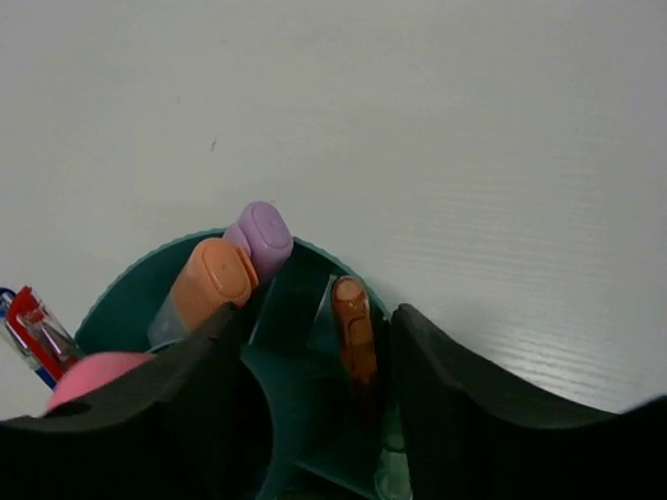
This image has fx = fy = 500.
Report the depth difference of the spot at x=445, y=157 with respect to the spot at x=23, y=321.
Close to 102 millimeters.
In the actual world, the spot at x=384, y=276 is how far from the spot at x=445, y=157?
Around 74 millimeters.
Is the spot at x=384, y=276 set back farther from the camera than the spot at x=144, y=9?
no
